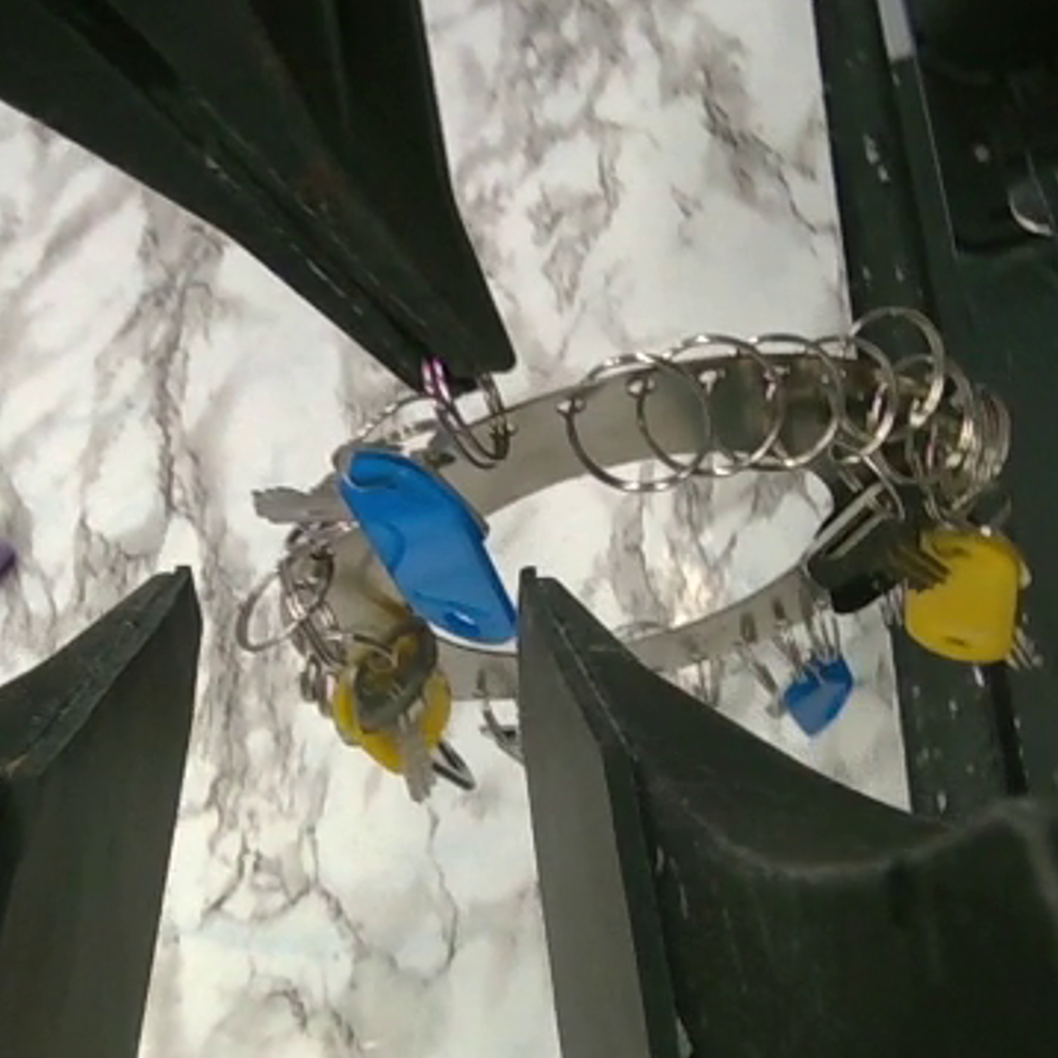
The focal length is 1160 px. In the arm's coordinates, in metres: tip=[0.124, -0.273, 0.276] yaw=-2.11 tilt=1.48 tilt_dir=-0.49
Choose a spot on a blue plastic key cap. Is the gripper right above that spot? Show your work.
Blue plastic key cap: pixel (419, 529)
Going straight down, the gripper lands at: (761, 965)
Offset right in the image: about -0.002 m
Offset up in the image: about 0.025 m
Image right, in the arm's axes = (cos(yaw), sin(yaw)) = (cos(-2.11), sin(-2.11)) = (-0.513, -0.858)
Image up, in the arm's axes = (-sin(yaw), cos(yaw)) = (0.858, -0.513)
Move = offset right * image right + offset up * image up = -0.002 * (-0.513, -0.858) + 0.025 * (0.858, -0.513) = (0.022, -0.011) m
New position = tip + move = (0.124, -0.273) + (0.022, -0.011) = (0.146, -0.284) m
Distance to move = sqrt(0.022^2 + (-0.011)^2) = 0.025 m
Lined up (within 0.02 m)? 0.025 >= 0.02, so no
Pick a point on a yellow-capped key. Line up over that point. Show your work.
Yellow-capped key: pixel (965, 617)
Going straight down, the gripper lands at: (761, 965)
Offset right in the image: about 0.074 m
Offset up in the image: about 0.029 m
Image right, in the arm's axes = (cos(yaw), sin(yaw)) = (cos(-2.11), sin(-2.11)) = (-0.513, -0.858)
Image up, in the arm's axes = (-sin(yaw), cos(yaw)) = (0.858, -0.513)
Move = offset right * image right + offset up * image up = 0.074 * (-0.513, -0.858) + 0.029 * (0.858, -0.513) = (-0.013, -0.078) m
New position = tip + move = (0.124, -0.273) + (-0.013, -0.078) = (0.111, -0.351) m
Distance to move = sqrt((-0.013)^2 + (-0.078)^2) = 0.079 m
Lined up already (within 0.02 m)? 0.079 >= 0.02, so no
